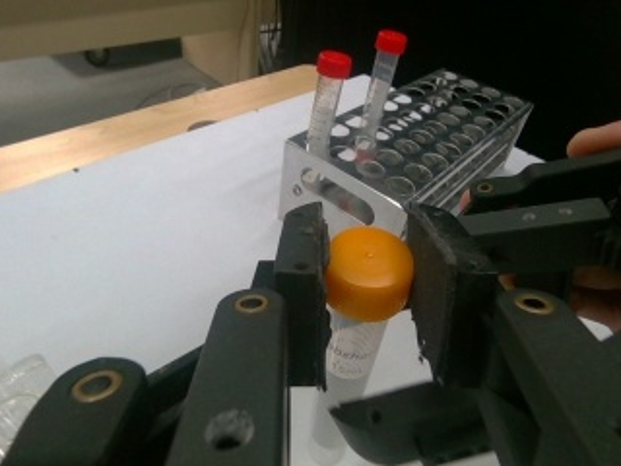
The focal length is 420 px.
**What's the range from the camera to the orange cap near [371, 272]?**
approx. 3.7in

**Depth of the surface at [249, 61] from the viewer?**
approx. 71.5in

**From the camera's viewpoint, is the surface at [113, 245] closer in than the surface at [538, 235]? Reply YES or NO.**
NO

